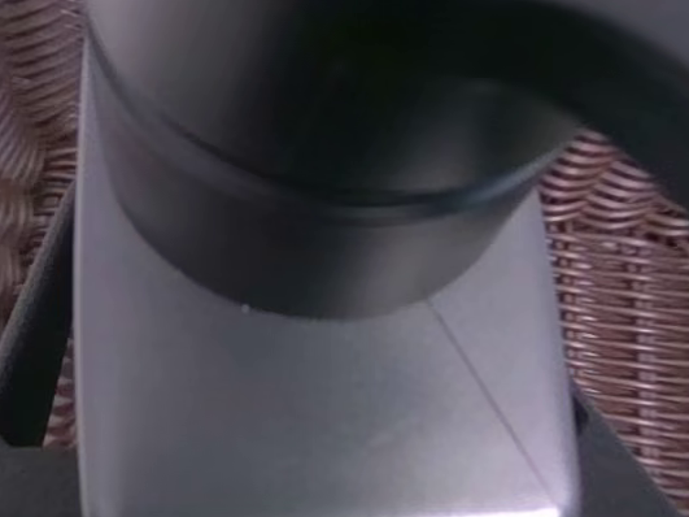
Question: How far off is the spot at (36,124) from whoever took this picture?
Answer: 22.4 cm

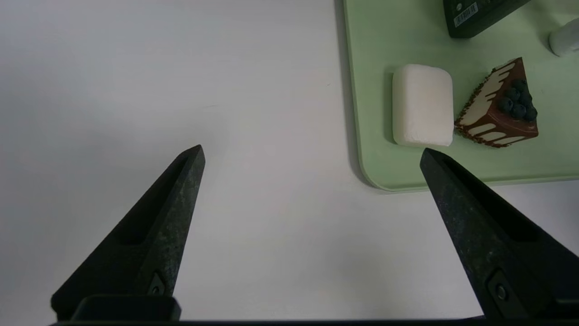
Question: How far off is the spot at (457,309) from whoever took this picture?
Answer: 30.7 cm

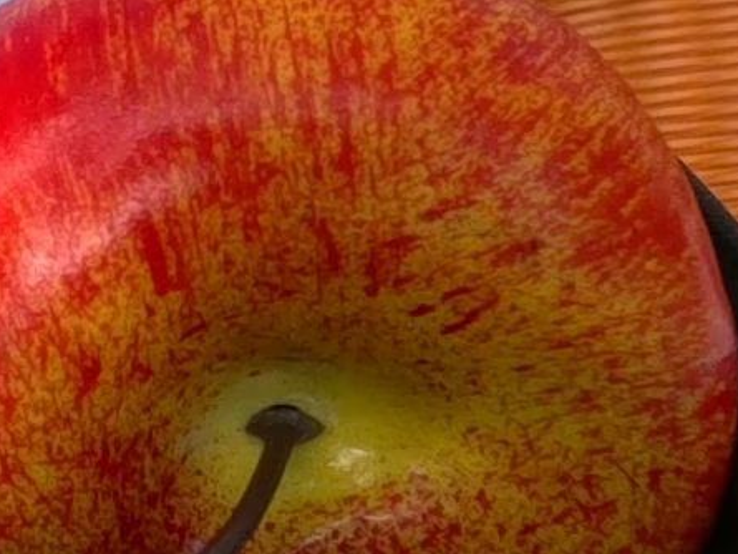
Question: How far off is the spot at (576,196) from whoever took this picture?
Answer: 7.3 cm

